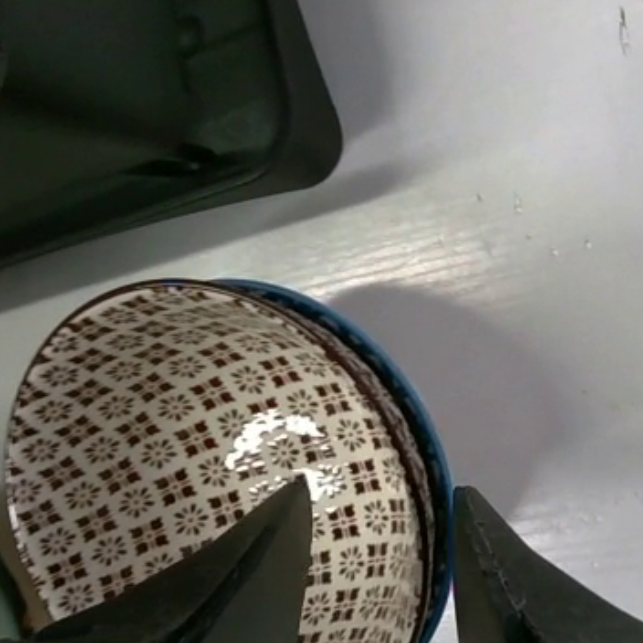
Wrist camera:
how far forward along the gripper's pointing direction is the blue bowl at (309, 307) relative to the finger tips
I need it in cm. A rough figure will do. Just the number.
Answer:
4
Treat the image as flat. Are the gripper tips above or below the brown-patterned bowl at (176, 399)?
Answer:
below
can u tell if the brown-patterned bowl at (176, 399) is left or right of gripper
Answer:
left
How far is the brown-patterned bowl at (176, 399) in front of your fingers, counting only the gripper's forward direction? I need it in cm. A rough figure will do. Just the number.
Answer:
6
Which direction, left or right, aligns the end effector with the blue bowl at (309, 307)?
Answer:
left
